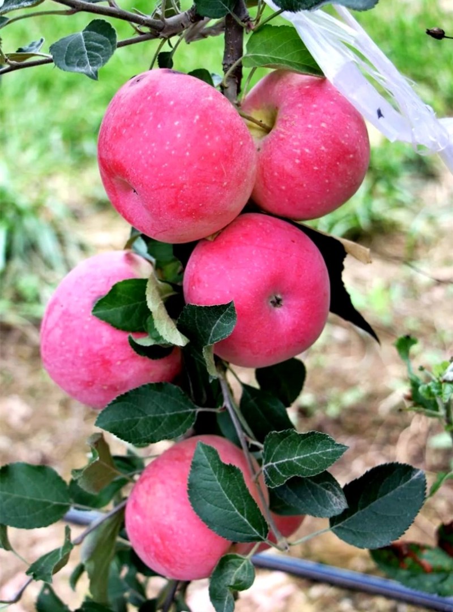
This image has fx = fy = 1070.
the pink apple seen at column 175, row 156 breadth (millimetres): 79
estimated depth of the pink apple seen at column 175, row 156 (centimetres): 47.8
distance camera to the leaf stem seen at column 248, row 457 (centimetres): 54.4
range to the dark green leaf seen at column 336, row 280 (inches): 22.2
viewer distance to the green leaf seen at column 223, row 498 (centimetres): 51.0
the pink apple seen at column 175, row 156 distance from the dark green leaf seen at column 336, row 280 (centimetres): 12.9
